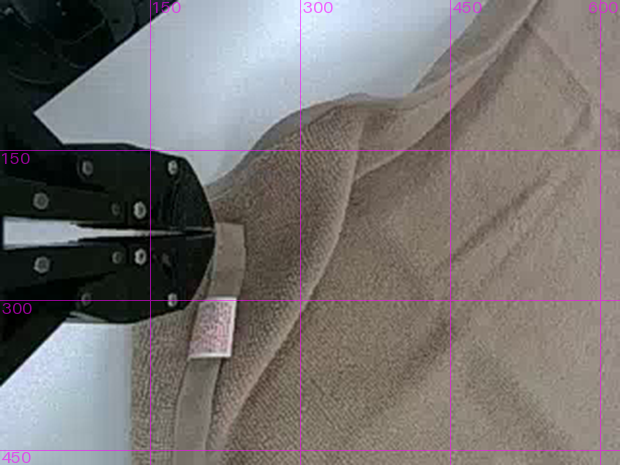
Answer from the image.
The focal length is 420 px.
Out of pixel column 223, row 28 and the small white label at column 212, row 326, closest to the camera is the small white label at column 212, row 326.
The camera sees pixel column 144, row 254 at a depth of 15.8 cm.
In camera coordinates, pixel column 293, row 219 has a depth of 21.5 cm.
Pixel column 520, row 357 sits 23.8 cm from the camera.
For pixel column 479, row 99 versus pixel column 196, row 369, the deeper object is pixel column 479, row 99.
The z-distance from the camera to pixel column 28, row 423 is 19.3 cm.
